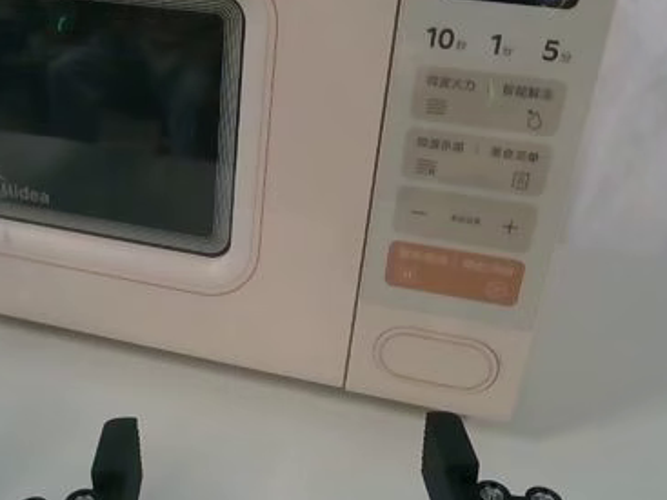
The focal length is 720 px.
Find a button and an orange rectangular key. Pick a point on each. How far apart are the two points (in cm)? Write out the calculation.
Button: pixel (440, 360), depth ≈ 34.0 cm
Orange rectangular key: pixel (453, 273), depth ≈ 32.2 cm
Offset across the image ≈ 4.3 cm
Depth offset = 34.0 - 32.2 = 1.8 cm
Straight-line distance = sqrt(offset across the image^2 + depth offset^2) = sqrt(4.3^2 + 1.8^2) = 4.7 cm
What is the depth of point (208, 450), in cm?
33.3
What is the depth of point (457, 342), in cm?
33.4
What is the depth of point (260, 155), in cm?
32.8
